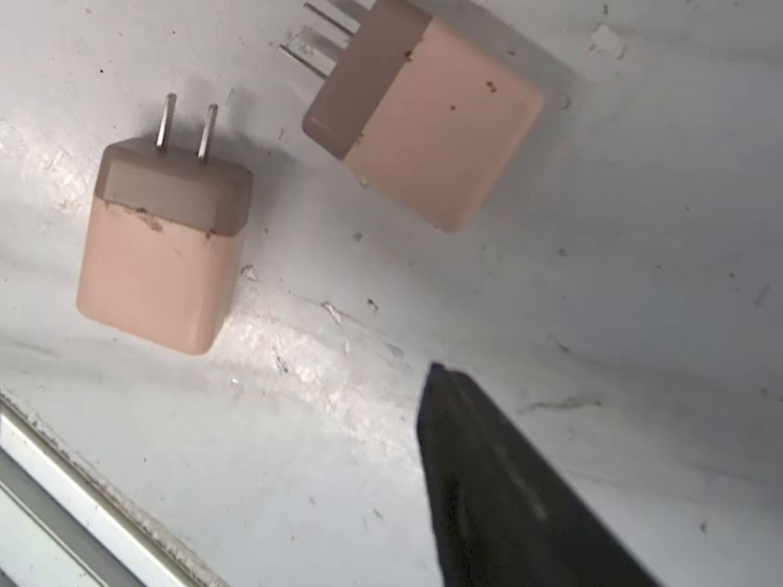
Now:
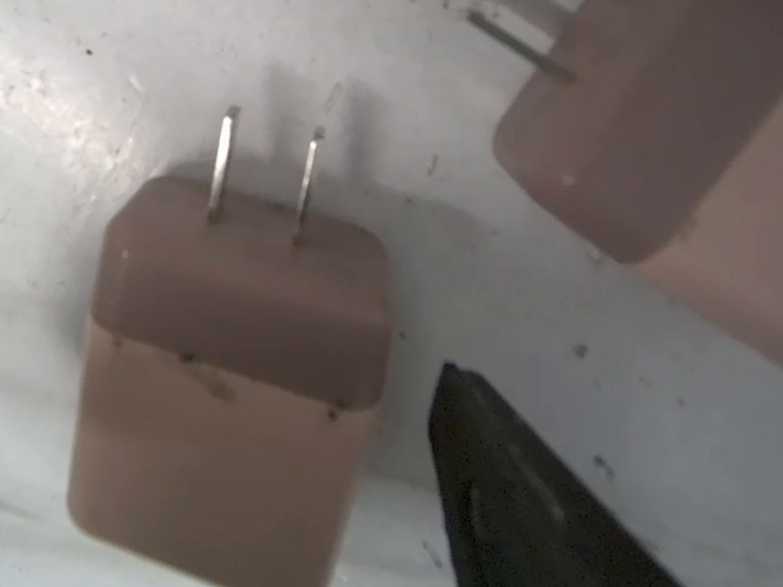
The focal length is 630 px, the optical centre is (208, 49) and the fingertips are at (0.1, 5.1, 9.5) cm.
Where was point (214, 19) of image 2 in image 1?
[169, 53]
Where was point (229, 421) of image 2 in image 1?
[159, 243]
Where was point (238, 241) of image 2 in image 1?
[172, 160]
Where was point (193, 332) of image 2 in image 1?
[144, 197]
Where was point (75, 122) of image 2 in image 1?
[91, 110]
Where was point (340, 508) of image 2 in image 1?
[215, 293]
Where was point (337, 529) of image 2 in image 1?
[216, 306]
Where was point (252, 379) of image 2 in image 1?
[171, 222]
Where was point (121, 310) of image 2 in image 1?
[108, 188]
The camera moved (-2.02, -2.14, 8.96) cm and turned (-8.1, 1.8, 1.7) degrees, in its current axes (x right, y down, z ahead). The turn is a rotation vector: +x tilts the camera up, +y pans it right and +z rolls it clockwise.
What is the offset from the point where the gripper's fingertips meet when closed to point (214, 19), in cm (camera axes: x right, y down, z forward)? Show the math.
Match in image 1: (169, 53)
Lens distortion: small
Without the rotation = (169, 53) rotated by (8.1, -1.8, -1.7) degrees = (147, -35)
Disparity in x = 147 - 214 = -67 px
Pixels from centre = 147 - 208 = -61 px
Depth = (focal length × move right - pixels from centre × move ahead) / disparity = (630 × (-2.02) - (-61) × 8.96) / (-67) = (-1272.6 - (-546.56)) / (-67) = -726.04 / (-67) = 10.8 cm
Right of the camera = (x - centre x) × depth / focal length = (214 - 208) × 10.8 / 630 = 0.1 cm
Down from the camera = (y - centre y) × depth / focal length = (19 - 49) × 10.8 / 630 = -0.5 cm
From the fingertips = (right, down, depth) - fingertips = (0.1, -0.5, 10.8) - (0.1, 5.1, 9.5) = (0.0, -5.6, 1.3) cm
Is that point where the fingertips would close? no
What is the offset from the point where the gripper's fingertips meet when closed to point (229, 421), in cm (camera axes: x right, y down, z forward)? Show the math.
Match in image 1: (159, 243)
Lens distortion: small
Without the rotation = (159, 243) rotated by (8.1, -1.8, -1.7) degrees = (145, 151)
Disparity in y = 151 - 421 = -270 px
Pixels from centre = 151 - 49 = 102 px
Depth = (focal length × move down - pixels from centre × move ahead) / disparity = (630 × (-2.14) - 102 × 8.96) / (-270) = (-1348.2 - 913.92) / (-270) = -2262.12 / (-270) = 8.4 cm
Right of the camera ≈ 0.3 cm
Down from the camera ≈ 4.6 cm
From the fingertips = (right, down, depth) - fingertips = (0.3, 4.6, 8.4) - (0.1, 5.1, 9.5) = (0.2, -0.5, -1.1) cm
Is that point where the fingertips would close? yes
